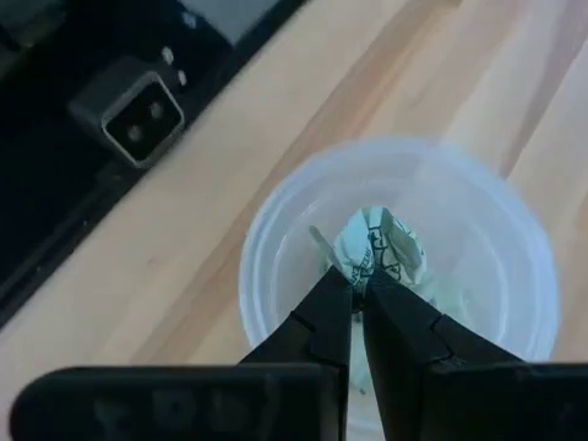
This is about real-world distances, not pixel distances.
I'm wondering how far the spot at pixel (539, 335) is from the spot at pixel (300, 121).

18.6 cm

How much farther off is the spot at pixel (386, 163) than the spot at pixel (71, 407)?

11.6 cm

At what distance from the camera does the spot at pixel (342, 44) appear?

28.0 cm

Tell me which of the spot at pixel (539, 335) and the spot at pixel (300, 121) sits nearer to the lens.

The spot at pixel (539, 335)

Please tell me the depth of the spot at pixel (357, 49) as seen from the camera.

27.7 cm

